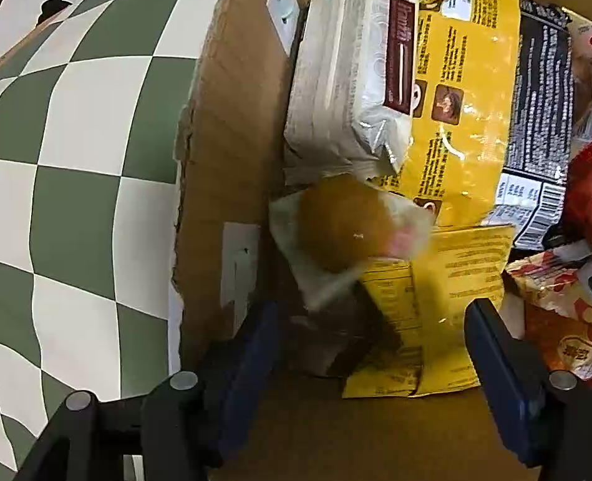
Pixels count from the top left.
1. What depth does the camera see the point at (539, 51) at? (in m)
0.135 m.
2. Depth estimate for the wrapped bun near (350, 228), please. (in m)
0.145 m.
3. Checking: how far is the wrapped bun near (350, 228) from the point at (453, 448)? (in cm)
9.4 cm.
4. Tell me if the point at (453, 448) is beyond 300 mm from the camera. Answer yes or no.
No.
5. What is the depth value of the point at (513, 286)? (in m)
0.172 m.
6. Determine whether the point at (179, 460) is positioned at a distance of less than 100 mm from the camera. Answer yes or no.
Yes.
